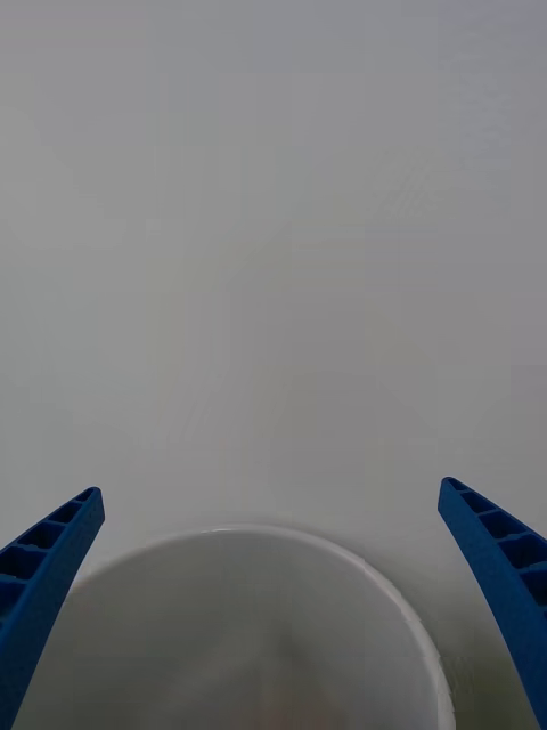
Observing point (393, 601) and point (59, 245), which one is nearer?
point (393, 601)

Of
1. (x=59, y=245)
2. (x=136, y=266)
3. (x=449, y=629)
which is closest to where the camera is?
(x=449, y=629)

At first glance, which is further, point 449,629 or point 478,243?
point 449,629

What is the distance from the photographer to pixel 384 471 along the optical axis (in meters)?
0.237

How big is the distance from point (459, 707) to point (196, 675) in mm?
151

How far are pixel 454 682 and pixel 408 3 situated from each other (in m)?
0.336

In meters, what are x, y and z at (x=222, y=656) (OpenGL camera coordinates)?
(-0.030, -0.179, -0.273)

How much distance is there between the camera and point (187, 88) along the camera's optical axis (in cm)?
25.1

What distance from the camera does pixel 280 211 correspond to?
0.242 m

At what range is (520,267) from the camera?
0.629 ft

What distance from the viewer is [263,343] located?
0.852 feet

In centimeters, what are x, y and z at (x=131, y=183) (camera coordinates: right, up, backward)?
(-8.8, 11.5, -28.0)

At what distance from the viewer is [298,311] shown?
0.805 feet

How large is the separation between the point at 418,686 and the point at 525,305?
168 mm

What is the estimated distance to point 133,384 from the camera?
1.058ft

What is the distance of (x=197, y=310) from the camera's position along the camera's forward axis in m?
0.278

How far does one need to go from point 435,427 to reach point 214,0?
0.818 ft

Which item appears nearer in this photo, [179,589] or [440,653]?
[440,653]

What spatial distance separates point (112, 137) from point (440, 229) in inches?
8.29

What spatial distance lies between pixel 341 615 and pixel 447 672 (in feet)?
0.217

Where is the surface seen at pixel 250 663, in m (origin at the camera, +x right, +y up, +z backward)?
(-0.013, -0.183, -0.272)

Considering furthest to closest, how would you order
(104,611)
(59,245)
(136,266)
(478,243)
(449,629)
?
(59,245)
(136,266)
(104,611)
(449,629)
(478,243)

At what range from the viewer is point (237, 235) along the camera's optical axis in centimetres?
25.4
